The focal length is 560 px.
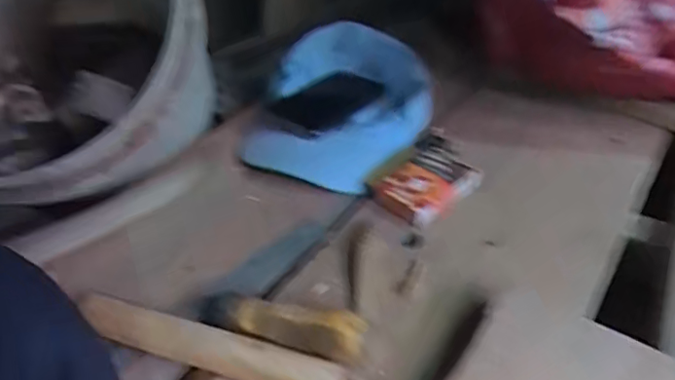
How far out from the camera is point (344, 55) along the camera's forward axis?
2.120 feet

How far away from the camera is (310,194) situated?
0.538 m

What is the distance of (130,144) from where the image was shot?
459mm

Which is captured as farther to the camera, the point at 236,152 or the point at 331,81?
the point at 331,81

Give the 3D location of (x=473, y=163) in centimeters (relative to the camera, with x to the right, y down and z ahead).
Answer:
(13.1, -2.6, 53.8)

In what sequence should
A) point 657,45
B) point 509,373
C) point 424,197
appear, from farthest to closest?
point 657,45 → point 424,197 → point 509,373

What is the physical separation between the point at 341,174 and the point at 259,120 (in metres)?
0.125

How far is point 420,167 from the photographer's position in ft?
1.718

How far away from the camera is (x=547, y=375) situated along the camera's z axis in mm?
354

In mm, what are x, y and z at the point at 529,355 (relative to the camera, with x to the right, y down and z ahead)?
(125, 108, 364)

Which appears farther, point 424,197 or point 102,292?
point 424,197

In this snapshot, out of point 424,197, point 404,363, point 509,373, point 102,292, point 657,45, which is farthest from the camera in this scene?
point 657,45

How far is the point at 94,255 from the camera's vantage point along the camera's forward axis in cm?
46.0

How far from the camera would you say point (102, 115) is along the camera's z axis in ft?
1.303

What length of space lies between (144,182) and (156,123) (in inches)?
4.04

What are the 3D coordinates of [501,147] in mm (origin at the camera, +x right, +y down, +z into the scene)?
(166, -43, 565)

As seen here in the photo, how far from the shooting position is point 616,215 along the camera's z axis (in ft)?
1.687

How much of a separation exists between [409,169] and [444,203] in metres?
0.049

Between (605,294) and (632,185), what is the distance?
14.3cm

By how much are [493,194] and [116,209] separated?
1.125 ft

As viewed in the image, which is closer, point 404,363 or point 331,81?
point 404,363

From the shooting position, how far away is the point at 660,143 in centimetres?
58.5

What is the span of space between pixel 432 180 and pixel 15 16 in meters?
0.570
